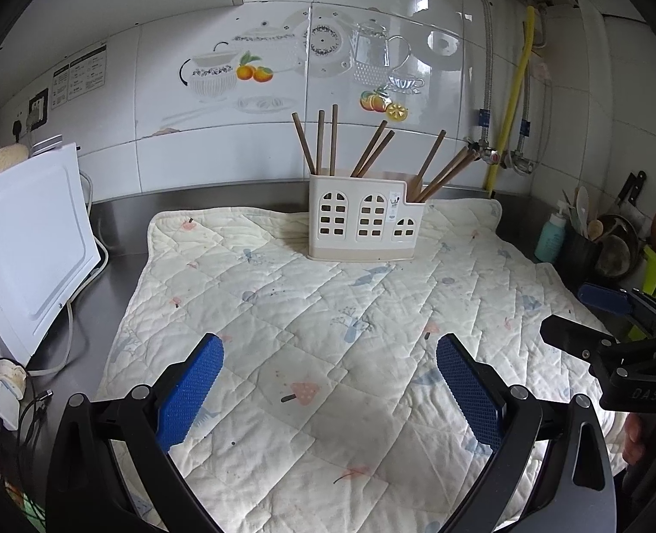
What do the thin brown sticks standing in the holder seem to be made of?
Wood
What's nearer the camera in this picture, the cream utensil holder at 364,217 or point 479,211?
The closer one is the cream utensil holder at 364,217.
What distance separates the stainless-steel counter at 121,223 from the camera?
I'd estimate 42.1cm.
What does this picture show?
A kitchen counter covered with a pale quilted mat, with a white holder of brown sticks against a tiled wall and black gripper jaws with blue pads in the foreground.
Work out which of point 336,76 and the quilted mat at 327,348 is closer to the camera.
The quilted mat at 327,348 is closer to the camera.
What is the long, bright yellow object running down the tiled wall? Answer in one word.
Pipe
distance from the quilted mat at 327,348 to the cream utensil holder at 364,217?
It comes to 21.8cm.
